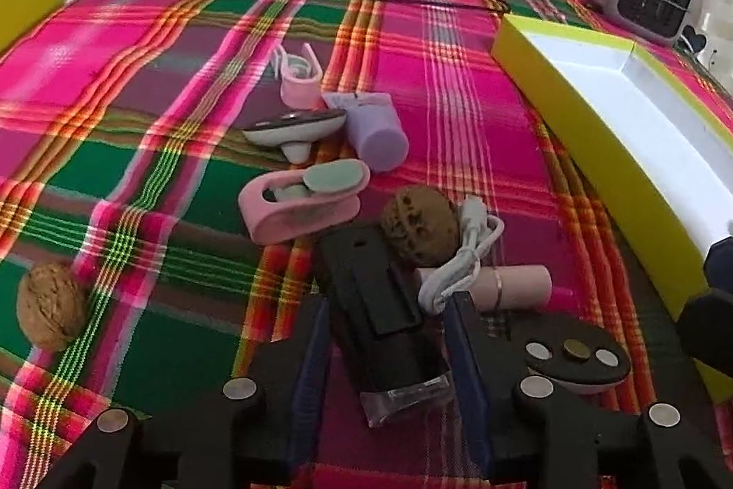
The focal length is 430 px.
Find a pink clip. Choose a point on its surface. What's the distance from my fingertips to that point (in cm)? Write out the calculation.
Where the fingertips would meet: at (384, 309), depth ≈ 13.1 cm
Pink clip: at (301, 207), depth ≈ 15.3 cm
Forward = object depth - fingertip depth = 15.3 - 13.1 = 2.2 cm
Right of the fingertips ≈ -3.0 cm
Down from the fingertips ≈ -3.1 cm
Straight-line distance = √(forward² + right² + down²) = √(2.2² + (-3.0)² + (-3.1)²) = 4.8 cm
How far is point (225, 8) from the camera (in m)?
0.30
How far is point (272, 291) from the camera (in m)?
0.14
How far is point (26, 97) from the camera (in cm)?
19.5
